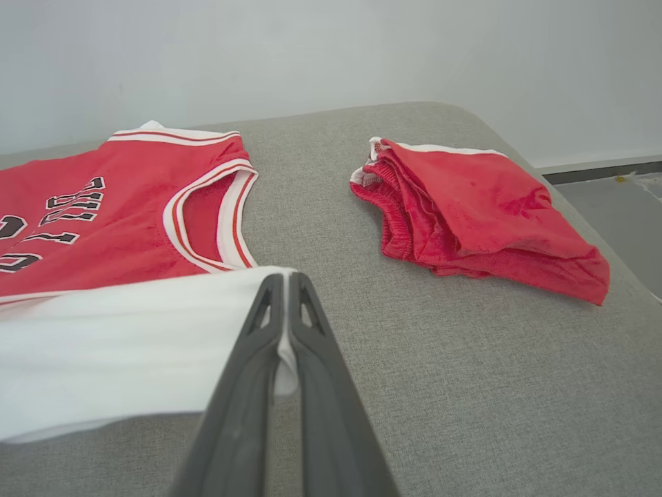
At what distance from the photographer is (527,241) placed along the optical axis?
231 mm

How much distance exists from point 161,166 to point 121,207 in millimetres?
60

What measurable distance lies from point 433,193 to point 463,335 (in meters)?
0.100

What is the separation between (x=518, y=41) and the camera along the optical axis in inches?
24.98

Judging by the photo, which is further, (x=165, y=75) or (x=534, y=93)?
(x=534, y=93)

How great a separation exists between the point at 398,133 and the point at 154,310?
36.3 centimetres

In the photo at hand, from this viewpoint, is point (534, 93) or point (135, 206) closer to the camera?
point (135, 206)

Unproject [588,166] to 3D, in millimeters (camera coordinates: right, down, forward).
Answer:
(639, -204, 909)

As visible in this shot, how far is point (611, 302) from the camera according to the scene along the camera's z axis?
0.274 meters

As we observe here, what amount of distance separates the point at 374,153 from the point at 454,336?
16.9 cm

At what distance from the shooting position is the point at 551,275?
253 mm

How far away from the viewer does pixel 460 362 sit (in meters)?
0.230

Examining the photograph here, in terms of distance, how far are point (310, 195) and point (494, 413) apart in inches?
8.83

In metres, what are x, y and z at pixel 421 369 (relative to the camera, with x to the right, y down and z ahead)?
(0.059, 0.080, 0.224)

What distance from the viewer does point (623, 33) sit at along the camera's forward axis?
66.6 centimetres

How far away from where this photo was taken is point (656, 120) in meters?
0.843

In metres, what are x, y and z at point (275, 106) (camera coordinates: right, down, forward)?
(-0.099, -0.248, 0.607)

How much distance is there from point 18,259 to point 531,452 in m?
0.382

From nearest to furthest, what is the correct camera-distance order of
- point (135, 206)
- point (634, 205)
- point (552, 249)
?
1. point (552, 249)
2. point (135, 206)
3. point (634, 205)

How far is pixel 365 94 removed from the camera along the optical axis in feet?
2.079

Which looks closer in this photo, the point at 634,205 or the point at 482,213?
the point at 482,213

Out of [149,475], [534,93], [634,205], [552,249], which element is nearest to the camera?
[149,475]

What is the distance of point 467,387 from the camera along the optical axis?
22.0 centimetres
